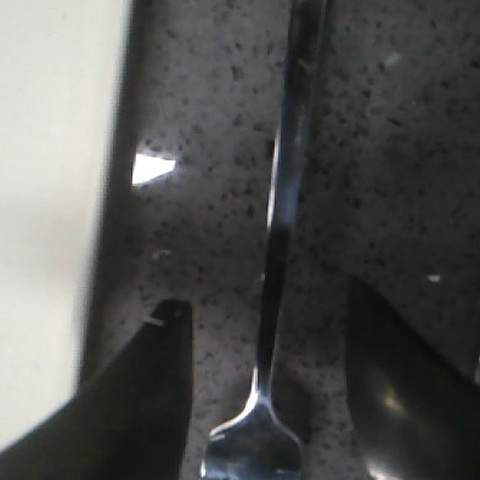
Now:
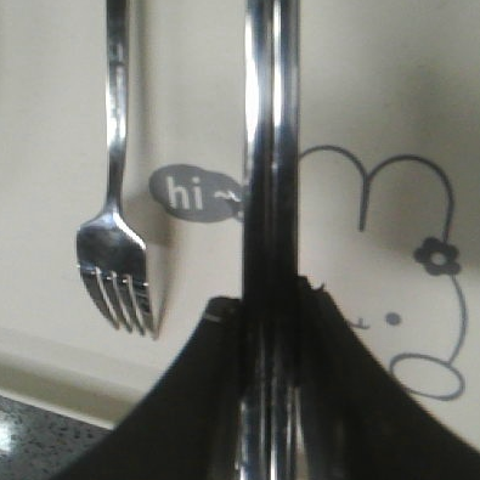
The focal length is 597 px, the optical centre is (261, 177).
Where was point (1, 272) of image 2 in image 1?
out of view
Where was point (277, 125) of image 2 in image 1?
out of view
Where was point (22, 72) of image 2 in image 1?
out of view
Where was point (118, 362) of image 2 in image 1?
out of view
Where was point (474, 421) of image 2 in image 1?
out of view
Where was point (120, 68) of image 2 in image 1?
out of view
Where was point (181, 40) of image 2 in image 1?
out of view
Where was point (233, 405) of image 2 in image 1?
on the gripper
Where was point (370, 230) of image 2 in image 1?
out of view
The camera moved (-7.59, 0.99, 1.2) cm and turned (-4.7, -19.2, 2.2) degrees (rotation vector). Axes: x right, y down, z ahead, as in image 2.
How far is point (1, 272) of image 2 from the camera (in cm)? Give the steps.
Match in image 1: out of view, so can't triangulate
Depth ≈ 21.7 cm
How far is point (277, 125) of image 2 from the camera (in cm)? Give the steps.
Match in image 1: out of view, so can't triangulate
Depth ≈ 10.8 cm
